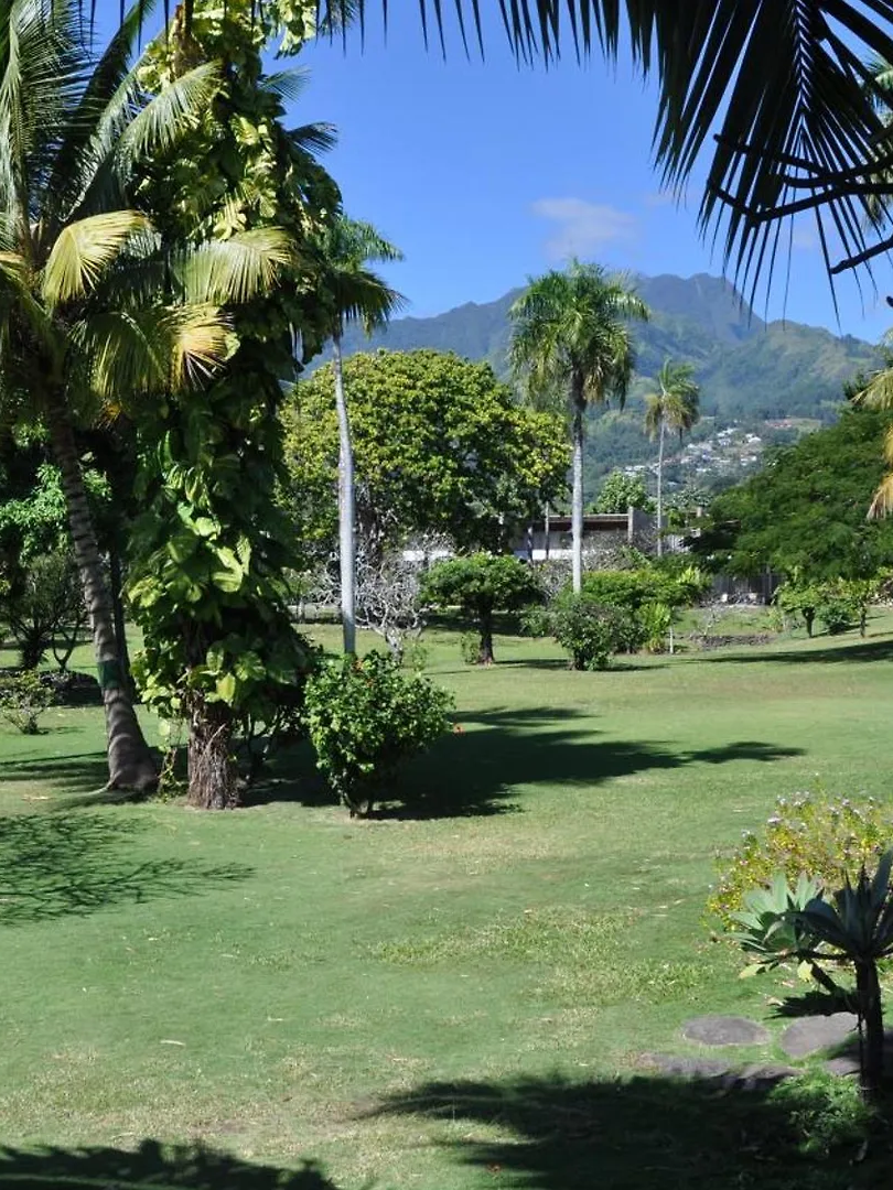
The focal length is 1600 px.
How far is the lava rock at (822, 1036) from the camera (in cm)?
737.1
